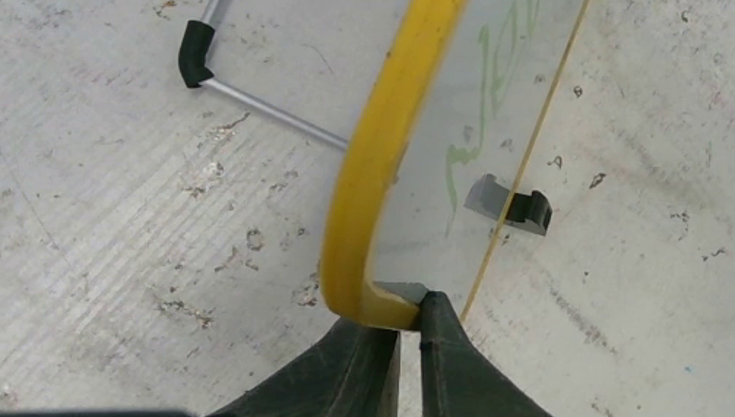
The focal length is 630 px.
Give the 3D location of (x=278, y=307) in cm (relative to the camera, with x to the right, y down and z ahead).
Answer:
(-3.7, 4.3, 27.3)

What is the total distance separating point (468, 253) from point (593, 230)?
0.236ft

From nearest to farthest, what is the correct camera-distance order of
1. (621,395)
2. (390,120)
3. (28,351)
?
(390,120) < (28,351) < (621,395)

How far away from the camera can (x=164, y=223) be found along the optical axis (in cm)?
26.7

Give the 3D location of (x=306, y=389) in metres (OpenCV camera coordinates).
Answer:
(-0.008, 0.025, 0.088)

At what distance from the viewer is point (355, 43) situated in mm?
286

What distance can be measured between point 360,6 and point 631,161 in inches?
6.07

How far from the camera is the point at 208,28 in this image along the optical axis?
0.881 ft

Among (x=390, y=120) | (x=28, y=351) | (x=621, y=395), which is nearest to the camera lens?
(x=390, y=120)

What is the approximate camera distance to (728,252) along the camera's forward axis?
0.320m

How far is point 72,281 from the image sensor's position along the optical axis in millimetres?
259

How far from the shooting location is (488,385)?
8.8cm

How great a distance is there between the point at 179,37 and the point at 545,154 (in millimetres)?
172

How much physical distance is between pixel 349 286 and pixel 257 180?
0.653 feet

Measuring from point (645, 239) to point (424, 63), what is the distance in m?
0.277

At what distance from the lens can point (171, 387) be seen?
263 millimetres

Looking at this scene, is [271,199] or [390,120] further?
[271,199]

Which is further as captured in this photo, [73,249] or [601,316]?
[601,316]

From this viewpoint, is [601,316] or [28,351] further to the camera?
[601,316]

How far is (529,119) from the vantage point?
29.7 centimetres

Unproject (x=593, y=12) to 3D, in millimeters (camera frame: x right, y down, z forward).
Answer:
(114, -98, 311)

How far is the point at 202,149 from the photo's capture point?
0.271 m

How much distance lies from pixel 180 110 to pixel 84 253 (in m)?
0.069
